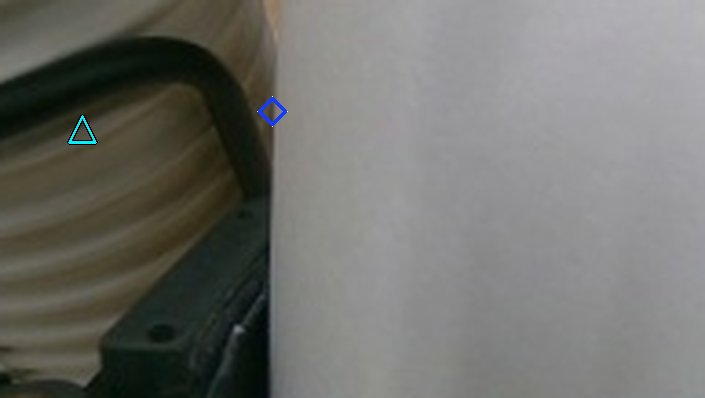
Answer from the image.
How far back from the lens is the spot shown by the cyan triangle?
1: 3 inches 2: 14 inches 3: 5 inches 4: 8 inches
3: 5 inches

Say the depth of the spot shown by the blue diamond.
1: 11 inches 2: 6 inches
2: 6 inches

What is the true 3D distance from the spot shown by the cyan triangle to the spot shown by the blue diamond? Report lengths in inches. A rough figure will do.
2 inches

